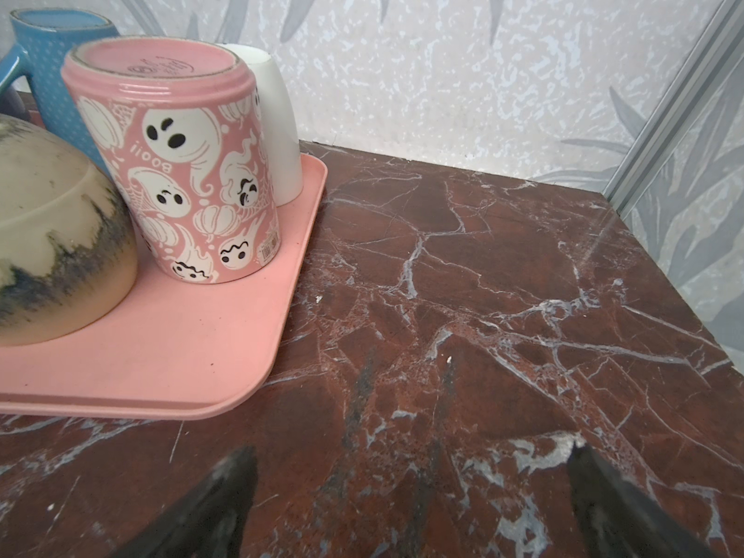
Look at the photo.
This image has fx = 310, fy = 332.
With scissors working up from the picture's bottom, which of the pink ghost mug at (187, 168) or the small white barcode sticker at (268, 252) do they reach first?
the small white barcode sticker
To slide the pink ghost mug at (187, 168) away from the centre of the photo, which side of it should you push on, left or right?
right
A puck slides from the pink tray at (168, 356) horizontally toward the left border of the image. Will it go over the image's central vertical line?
no
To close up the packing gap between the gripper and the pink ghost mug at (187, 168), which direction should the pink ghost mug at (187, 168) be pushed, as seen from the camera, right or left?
right
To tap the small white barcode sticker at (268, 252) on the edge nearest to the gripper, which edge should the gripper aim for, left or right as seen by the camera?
right
